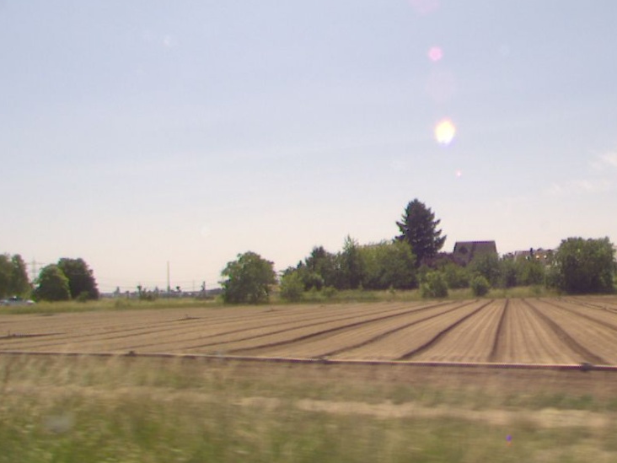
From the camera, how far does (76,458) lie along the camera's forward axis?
6.83 m

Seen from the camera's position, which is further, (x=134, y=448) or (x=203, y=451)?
(x=134, y=448)

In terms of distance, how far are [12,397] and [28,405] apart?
6.15 feet

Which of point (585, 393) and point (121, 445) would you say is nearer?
point (121, 445)

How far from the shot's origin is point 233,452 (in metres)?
6.10

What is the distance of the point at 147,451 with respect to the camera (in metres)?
6.67

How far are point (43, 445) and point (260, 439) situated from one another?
1.84 metres

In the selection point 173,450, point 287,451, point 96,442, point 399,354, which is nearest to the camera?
point 173,450

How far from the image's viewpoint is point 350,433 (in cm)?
570

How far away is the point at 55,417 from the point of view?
26.3 feet

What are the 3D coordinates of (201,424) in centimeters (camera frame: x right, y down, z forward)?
(-80, 144, 659)

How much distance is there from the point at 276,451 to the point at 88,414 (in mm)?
2217

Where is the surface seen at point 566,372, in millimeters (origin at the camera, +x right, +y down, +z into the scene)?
(4399, 2306, 13521)

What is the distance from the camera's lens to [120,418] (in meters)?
6.97

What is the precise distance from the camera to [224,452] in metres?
6.71

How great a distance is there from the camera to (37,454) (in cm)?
620

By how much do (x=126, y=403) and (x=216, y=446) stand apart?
274 cm

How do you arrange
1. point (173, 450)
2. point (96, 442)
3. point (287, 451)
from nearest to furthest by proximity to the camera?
point (173, 450) → point (287, 451) → point (96, 442)

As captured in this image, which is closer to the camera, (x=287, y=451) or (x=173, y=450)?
(x=173, y=450)

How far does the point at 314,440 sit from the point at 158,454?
132 centimetres

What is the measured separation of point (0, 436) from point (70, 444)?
99 centimetres

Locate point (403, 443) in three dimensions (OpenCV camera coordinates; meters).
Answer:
(0.66, 1.43, 5.71)

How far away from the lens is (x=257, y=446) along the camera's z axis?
5.61m
